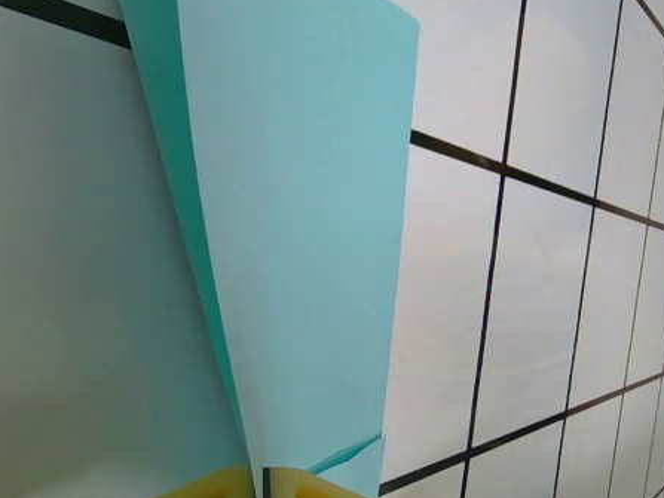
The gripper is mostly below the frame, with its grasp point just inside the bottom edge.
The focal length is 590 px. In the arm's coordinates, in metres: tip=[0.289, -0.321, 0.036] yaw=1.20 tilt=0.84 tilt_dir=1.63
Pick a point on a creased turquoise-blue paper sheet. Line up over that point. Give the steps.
Creased turquoise-blue paper sheet: at (278, 64)
Spot straight below the gripper: (161, 446)
Offset right in the image ≈ 0.027 m
Offset up in the image ≈ 0.074 m
Image right, in the arm's axes = (cos(yaw), sin(yaw)) = (cos(1.20), sin(1.20)) = (0.362, 0.932)
Image up, in the arm's axes = (-sin(yaw), cos(yaw)) = (-0.932, 0.362)
Move = offset right · image right + offset up · image up = 0.027 · (0.362, 0.932) + 0.074 · (-0.932, 0.362) = (-0.059, 0.052) m
Goal = tip + move = (0.289, -0.321) + (-0.059, 0.052) = (0.230, -0.269) m
Length of the move = √((-0.059)² + 0.052²) = 0.079 m
Lined up before moving (within 0.02 m)? 0.079 ≥ 0.02, so no
